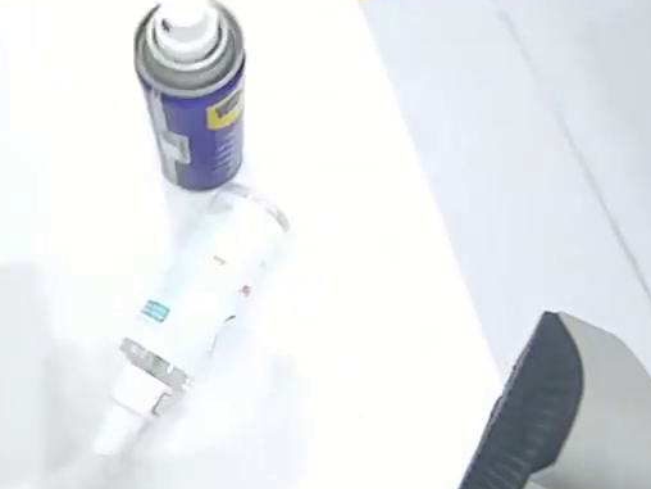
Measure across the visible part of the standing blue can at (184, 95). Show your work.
Physical size ≈ 4.0 cm
Endpoints: (144, 95), (244, 95)
Size in pixels = 244 - 144 = 100 px
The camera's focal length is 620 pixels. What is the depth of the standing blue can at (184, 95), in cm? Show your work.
Depth = focal length · physical size / size in pixels = 620 · 4.0 / 100 = 24.8 cm
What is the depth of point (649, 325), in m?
0.895
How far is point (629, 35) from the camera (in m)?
1.015
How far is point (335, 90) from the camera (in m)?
0.338
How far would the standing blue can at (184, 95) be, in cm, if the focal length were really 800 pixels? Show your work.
Depth = focal length · physical size / size in pixels = 800 · 4.0 / 100 = 32.0 cm
